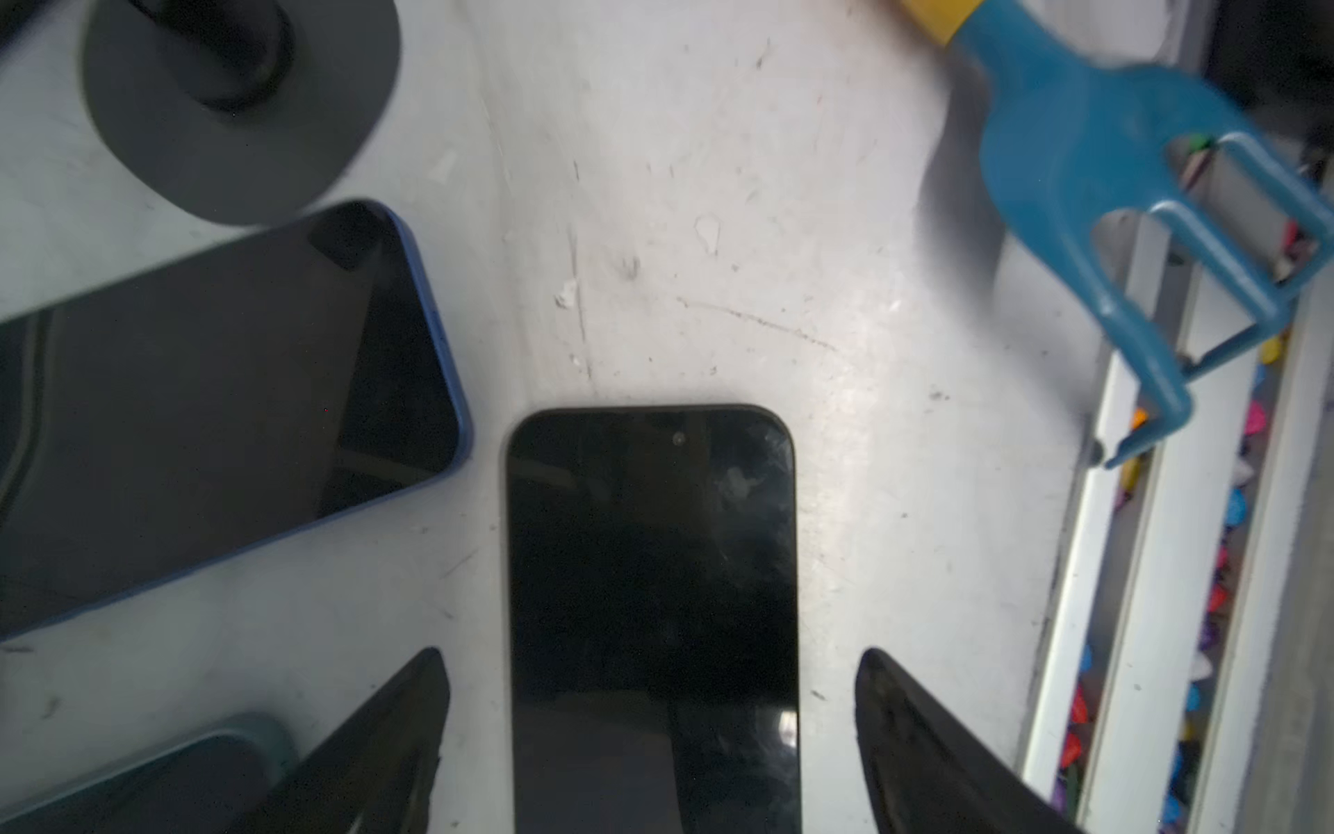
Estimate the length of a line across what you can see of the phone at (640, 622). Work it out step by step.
Actual size ≈ 7.3 cm
Endpoints: (510, 625), (797, 619)
Size in pixels = √((797 − 510)² + (625 − 619)²) = 287 px
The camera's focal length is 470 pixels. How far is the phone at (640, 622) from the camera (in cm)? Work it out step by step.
Depth = focal length × actual size ÷ size in pixels = 470 × 7.3 ÷ 287 = 12.0 cm
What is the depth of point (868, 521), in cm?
12.5
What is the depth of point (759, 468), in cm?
11.8
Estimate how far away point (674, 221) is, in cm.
12.6
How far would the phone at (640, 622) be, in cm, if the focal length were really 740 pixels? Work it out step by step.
Depth = focal length × actual size ÷ size in pixels = 740 × 7.3 ÷ 287 = 18.8 cm
